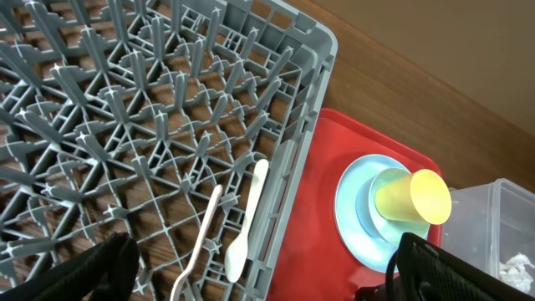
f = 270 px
What is the depth gap between the gripper fingertips and the white spoon at (x=238, y=247), along the approach direction only? Tell me briefly. -> About 17.3 centimetres.
By how much, and which way, is the white spoon at (x=238, y=247) off to the side of the gripper? Tell me briefly. -> Estimate: 3.6 centimetres to the left.
Where is the white spoon at (x=238, y=247) vertically relative to where my hand is pointing, in the wrist camera image? Tell me briefly. -> A correction of 17.9 centimetres down.
